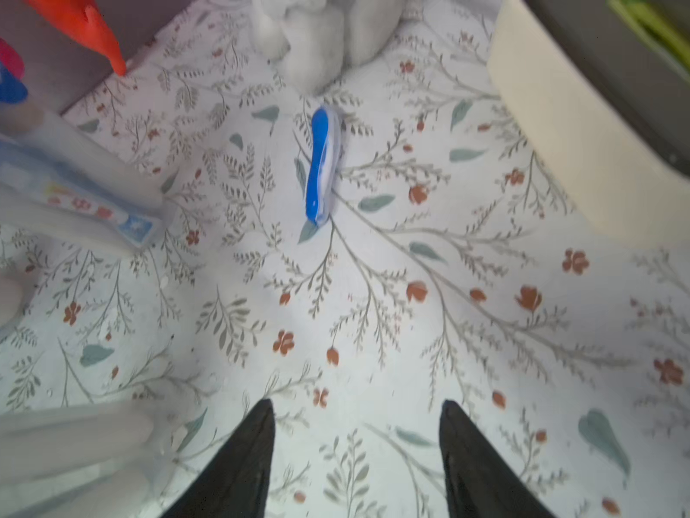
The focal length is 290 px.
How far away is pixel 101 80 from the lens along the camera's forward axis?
37.5 cm

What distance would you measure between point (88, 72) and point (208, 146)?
229 mm

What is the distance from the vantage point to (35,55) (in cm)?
33.9

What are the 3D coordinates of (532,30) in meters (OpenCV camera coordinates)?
(0.118, -0.134, 0.174)

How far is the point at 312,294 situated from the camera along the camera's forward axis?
229 millimetres

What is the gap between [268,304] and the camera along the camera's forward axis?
9.24 inches

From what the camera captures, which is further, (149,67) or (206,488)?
(149,67)

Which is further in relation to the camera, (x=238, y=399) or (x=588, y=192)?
(x=238, y=399)

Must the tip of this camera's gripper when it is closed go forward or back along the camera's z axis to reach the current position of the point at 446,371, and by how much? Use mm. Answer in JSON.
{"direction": "forward", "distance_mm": 96}

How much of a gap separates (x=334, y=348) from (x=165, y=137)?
279 mm

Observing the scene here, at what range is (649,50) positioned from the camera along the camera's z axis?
0.154 meters

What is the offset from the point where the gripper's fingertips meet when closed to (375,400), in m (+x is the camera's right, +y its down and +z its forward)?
(0.017, 0.040, 0.101)

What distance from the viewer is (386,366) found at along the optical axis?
0.201m

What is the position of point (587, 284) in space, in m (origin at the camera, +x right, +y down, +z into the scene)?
(0.163, 0.016, 0.187)

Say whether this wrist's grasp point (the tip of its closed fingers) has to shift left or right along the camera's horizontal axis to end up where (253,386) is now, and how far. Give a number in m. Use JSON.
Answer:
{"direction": "left", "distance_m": 0.071}

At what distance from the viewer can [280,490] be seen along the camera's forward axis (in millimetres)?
195

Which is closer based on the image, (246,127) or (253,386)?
(253,386)

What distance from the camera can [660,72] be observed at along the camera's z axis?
0.487ft

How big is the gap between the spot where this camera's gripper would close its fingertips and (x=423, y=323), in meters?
0.120

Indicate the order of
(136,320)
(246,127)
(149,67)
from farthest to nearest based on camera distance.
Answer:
(149,67) > (246,127) > (136,320)

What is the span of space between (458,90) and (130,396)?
0.364 meters

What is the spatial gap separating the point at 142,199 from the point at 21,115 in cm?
9.0

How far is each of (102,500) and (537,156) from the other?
36.9 cm

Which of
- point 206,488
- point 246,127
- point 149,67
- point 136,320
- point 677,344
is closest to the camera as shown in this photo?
point 206,488

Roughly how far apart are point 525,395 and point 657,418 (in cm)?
6.9

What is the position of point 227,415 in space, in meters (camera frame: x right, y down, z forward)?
(-0.086, 0.106, 0.217)

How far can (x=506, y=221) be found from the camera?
210 mm
